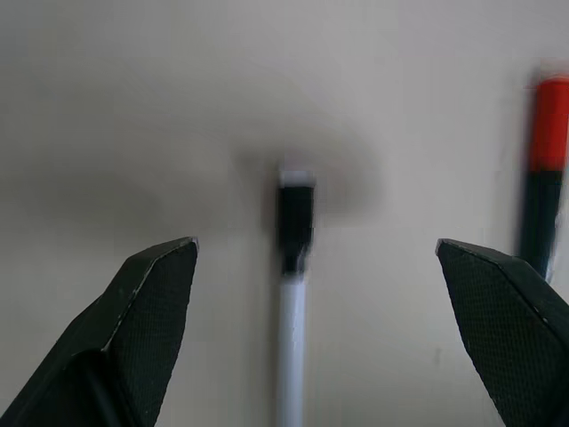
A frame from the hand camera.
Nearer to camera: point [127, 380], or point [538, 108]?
Point [127, 380]
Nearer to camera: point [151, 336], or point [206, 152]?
Point [151, 336]
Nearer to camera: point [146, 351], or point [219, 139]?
Point [146, 351]
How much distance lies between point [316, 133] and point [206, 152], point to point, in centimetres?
3.8 centimetres
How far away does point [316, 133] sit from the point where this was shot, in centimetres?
12.1 centimetres
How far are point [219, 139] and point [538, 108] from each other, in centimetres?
12.2 centimetres
